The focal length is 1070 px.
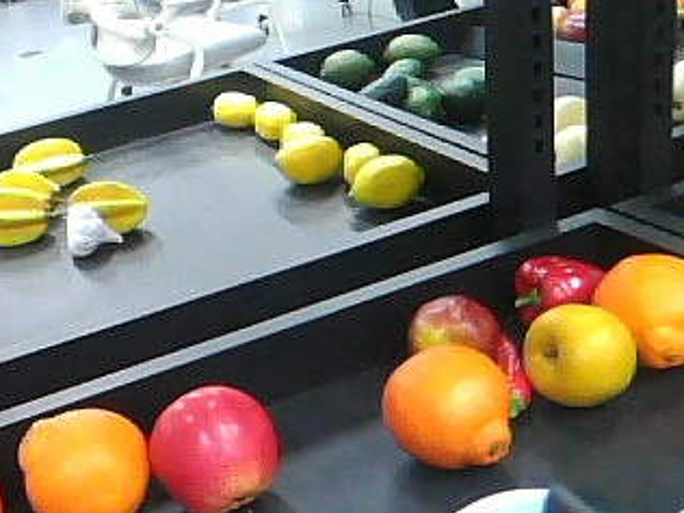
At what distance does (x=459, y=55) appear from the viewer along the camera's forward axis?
1833mm

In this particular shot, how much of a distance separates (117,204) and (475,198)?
1.408 ft

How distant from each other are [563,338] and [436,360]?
0.109 meters

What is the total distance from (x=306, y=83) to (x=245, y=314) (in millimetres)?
631

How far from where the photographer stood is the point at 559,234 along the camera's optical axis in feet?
3.355

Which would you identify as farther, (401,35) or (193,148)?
(401,35)

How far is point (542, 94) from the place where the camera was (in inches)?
39.08

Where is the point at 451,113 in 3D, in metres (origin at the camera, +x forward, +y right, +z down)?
(1.554, 0.151, -0.201)

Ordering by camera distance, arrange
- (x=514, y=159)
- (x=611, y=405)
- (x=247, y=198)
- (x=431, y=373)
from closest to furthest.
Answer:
(x=431, y=373) → (x=611, y=405) → (x=514, y=159) → (x=247, y=198)

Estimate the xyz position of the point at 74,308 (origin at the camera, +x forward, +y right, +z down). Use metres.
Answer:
(1.124, -0.285, 0.055)

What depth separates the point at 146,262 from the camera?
1215 mm

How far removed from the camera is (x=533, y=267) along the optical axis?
3.175 feet

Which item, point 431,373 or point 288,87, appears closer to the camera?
point 431,373

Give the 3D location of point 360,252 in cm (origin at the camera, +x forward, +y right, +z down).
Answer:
(104.6, 1.8, -0.4)

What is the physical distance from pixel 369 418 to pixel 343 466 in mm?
65

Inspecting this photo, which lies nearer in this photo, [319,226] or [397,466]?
[397,466]

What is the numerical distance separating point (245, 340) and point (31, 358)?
0.190m

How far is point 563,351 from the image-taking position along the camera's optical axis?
842 mm

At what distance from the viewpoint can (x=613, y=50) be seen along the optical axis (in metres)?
1.060

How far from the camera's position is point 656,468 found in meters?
0.798

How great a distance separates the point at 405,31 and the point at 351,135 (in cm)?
43.0

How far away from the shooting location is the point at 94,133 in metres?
1.577

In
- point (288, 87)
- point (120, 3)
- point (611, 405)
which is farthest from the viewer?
point (120, 3)
